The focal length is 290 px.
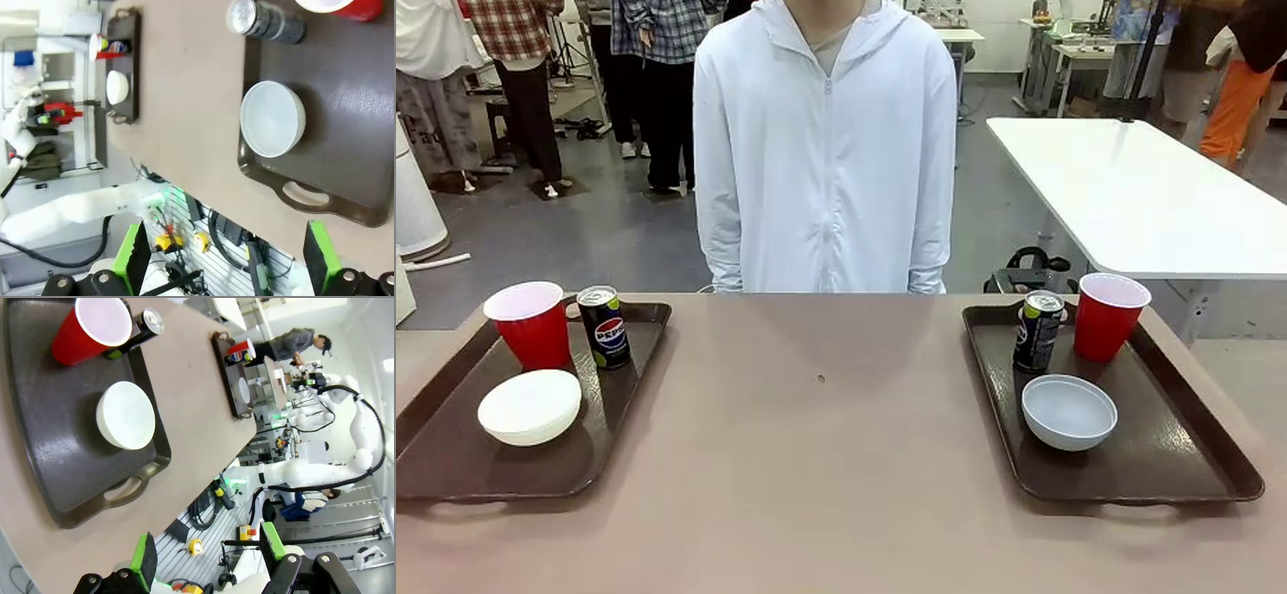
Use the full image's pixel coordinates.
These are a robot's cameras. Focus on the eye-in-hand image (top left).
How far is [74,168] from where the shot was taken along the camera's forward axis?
14.764 feet

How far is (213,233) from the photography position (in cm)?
88.9

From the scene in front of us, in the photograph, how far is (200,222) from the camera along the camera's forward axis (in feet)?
3.18

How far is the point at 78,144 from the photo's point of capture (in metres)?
4.45

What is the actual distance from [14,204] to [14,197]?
0.13 metres

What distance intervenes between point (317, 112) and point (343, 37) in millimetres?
117

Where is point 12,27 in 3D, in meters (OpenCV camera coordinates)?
(-2.716, -1.734, 3.357)

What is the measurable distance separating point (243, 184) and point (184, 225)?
0.57 m

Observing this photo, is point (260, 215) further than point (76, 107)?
No

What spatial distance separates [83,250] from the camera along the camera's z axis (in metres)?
4.80

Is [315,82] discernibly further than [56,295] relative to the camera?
Yes

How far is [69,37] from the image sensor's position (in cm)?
387.5

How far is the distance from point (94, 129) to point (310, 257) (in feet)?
15.71

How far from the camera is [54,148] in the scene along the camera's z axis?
163.36 inches

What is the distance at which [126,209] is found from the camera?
1101mm

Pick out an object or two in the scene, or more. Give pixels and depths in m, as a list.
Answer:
- grey-blue bowl (272,119): 0.432 m

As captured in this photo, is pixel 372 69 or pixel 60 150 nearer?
pixel 372 69

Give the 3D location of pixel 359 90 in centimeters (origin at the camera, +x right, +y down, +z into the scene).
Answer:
(21.4, -7.7, 33.5)
